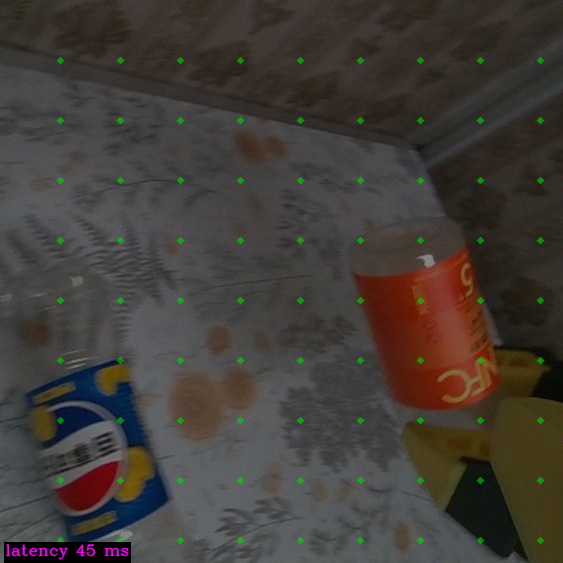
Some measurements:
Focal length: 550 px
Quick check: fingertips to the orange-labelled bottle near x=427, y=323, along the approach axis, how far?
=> roughly 146 millimetres
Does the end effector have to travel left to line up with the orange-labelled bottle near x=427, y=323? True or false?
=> false
